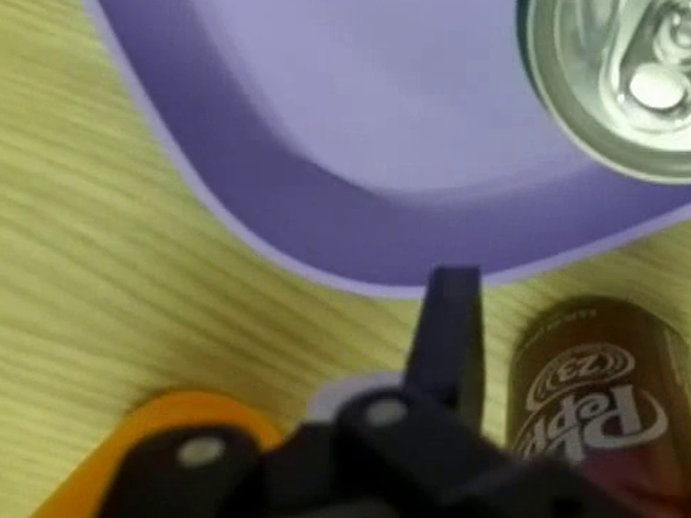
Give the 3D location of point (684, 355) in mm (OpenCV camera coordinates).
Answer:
(93, 27, 281)

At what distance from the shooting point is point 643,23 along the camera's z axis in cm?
16.3

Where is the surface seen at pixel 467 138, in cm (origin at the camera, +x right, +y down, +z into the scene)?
(3.3, -3.3, 28.6)

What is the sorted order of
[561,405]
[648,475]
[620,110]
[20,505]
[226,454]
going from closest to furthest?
1. [226,454]
2. [620,110]
3. [648,475]
4. [561,405]
5. [20,505]

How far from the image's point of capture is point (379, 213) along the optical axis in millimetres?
294

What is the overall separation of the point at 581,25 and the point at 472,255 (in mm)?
119

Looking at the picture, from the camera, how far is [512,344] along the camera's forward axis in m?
0.310

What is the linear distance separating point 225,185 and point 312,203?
23 mm

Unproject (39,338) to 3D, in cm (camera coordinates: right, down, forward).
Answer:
(-8.7, 2.3, 33.4)

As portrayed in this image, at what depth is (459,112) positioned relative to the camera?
0.930 feet

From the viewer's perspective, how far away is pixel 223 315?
1.055 feet

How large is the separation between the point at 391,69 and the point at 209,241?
7.4 cm

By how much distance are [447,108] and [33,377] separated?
0.492ft

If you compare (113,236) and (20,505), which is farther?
(20,505)

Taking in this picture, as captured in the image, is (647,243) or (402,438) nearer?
(402,438)

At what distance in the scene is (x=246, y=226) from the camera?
279 millimetres

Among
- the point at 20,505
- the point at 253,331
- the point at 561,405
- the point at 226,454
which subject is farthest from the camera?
the point at 20,505

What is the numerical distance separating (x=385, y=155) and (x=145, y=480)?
0.190m

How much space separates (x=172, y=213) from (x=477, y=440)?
0.693 feet

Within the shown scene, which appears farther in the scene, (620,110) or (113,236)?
(113,236)

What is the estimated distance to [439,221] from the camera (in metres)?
0.291

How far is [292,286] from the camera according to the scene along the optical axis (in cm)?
31.5

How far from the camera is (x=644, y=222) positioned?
0.856 ft
